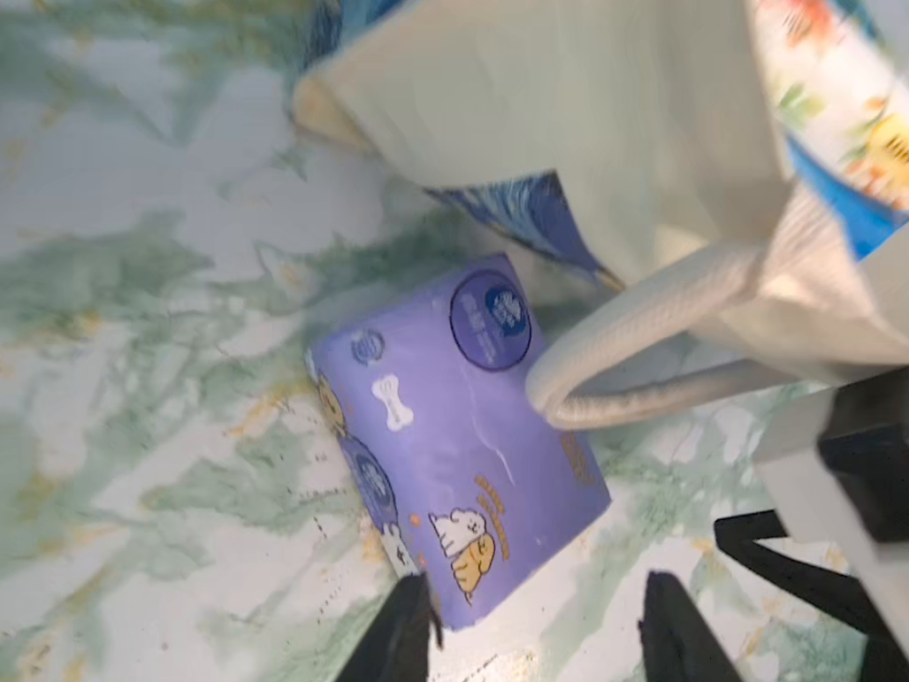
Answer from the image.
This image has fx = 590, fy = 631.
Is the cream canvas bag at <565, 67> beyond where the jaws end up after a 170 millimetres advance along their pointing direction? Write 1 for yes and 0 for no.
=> 0
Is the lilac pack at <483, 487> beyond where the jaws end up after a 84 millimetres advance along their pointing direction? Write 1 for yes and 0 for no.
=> 1
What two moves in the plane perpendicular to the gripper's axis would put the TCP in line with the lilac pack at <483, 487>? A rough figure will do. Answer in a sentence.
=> Go 19 millimetres left and 114 millimetres down.
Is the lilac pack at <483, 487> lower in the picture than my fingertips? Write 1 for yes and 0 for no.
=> 0.
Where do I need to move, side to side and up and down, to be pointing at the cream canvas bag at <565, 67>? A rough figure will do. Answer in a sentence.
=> It needs 11 millimetres right and 61 millimetres up.
